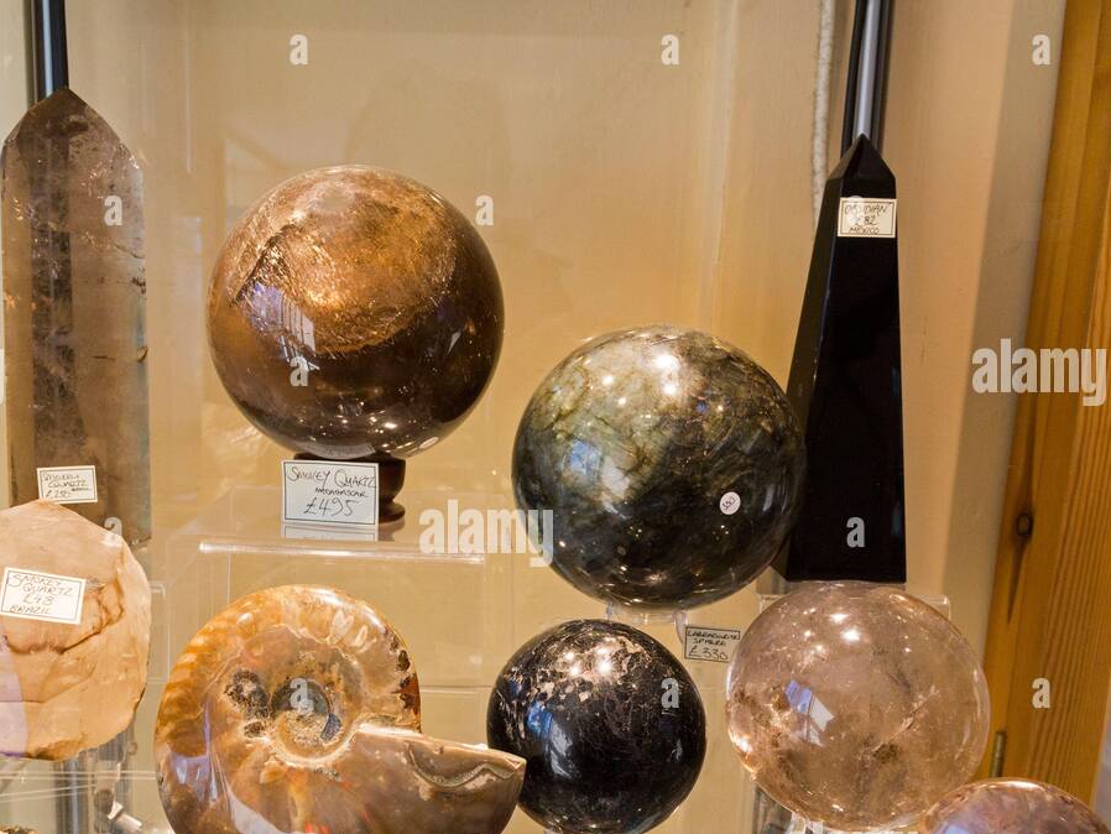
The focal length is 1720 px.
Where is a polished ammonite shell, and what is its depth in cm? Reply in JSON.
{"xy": [321, 759], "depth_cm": 61.7}
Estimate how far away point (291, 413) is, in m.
0.687
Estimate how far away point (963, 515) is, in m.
0.832
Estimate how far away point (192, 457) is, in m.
0.889
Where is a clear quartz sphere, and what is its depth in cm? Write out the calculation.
Position in the image: (855, 705)
Opposite edges: (733, 660), (980, 750)
Size in the image = √((980 - 733)² + (750 - 660)²) = 263 px
Actual size ≈ 9.8 cm
Distance from the camera = focal length × actual size / size in the image = 1720 × 9.8 / 263 = 64.1 cm
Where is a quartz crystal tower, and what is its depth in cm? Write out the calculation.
Position in the image: (74, 312)
Opposite edges: (58, 90), (94, 522)
Size in the image = √((94 - 58)² + (522 - 90)²) = 433 px
Actual size ≈ 19.1 cm
Distance from the camera = focal length × actual size / size in the image = 1720 × 19.1 / 433 = 75.9 cm
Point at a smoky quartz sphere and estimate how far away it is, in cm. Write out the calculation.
Position in the image: (355, 314)
Opposite edges: (243, 220), (468, 411)
Size in the image = √((468 - 243)² + (411 - 220)²) = 295 px
Actual size ≈ 11.6 cm
Distance from the camera = focal length × actual size / size in the image = 1720 × 11.6 / 295 = 67.6 cm
